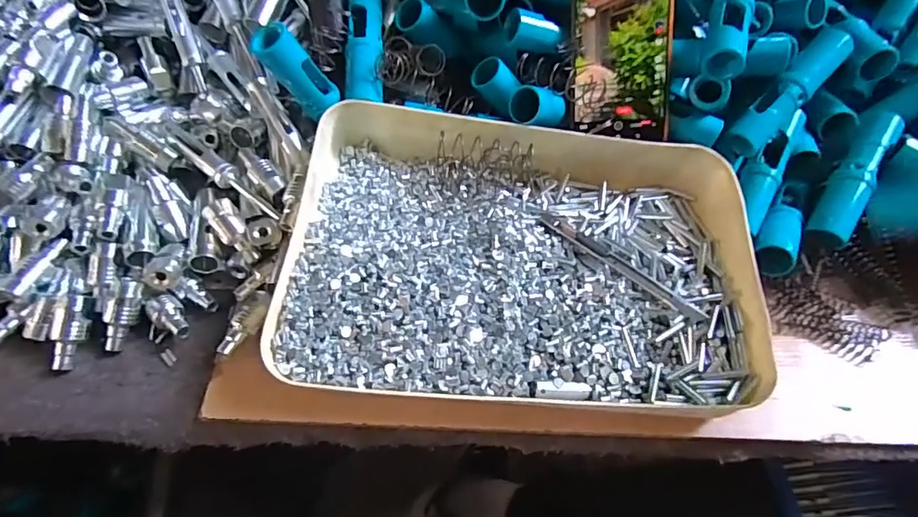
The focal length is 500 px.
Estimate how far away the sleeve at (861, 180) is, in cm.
41.1
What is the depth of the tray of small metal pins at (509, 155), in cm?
36.9
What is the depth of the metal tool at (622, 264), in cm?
37.7
